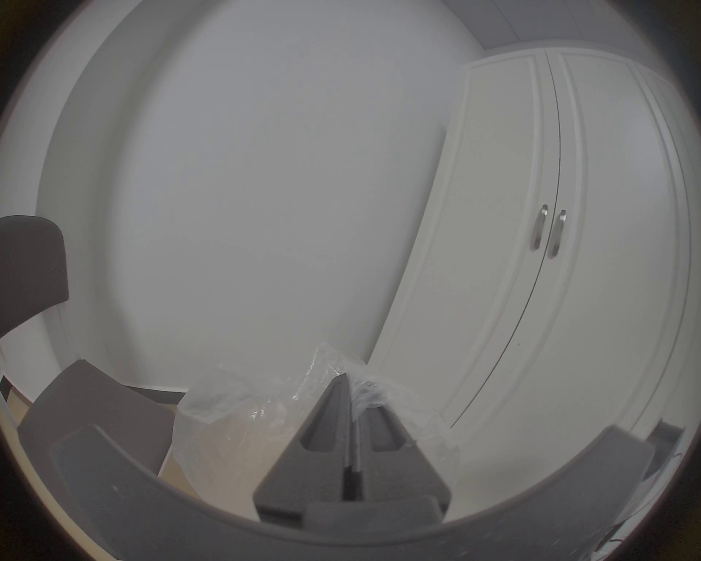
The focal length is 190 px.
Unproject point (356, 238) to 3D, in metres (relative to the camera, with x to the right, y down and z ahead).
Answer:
(0.024, -0.176, 0.759)

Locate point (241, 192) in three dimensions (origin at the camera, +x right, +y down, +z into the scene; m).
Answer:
(-0.332, -0.273, 0.496)

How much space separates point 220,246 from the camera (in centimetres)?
51.9

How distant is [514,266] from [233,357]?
964 millimetres

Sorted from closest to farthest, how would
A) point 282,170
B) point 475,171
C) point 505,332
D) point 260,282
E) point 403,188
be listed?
point 505,332, point 475,171, point 282,170, point 260,282, point 403,188

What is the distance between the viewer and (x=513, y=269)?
0.36 meters

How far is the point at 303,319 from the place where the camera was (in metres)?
0.77

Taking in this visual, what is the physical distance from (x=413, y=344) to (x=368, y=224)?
19.43 inches

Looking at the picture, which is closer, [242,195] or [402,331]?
[242,195]

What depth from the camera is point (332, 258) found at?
0.74m

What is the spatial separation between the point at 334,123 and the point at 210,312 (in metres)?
0.79

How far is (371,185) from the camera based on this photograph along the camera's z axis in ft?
2.30

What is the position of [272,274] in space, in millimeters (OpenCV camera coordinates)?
(-273, -26, 640)

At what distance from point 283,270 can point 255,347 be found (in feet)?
1.12

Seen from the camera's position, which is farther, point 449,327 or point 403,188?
point 403,188

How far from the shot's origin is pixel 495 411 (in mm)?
329

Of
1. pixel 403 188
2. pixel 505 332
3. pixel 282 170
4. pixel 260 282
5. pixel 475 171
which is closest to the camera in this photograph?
pixel 505 332

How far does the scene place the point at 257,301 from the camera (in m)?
0.64

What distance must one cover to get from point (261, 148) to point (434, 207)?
1.897ft

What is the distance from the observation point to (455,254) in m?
0.49

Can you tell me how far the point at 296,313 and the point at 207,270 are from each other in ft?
1.20

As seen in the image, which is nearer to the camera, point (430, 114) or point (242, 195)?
point (242, 195)

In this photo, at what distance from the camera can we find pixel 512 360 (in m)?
0.33
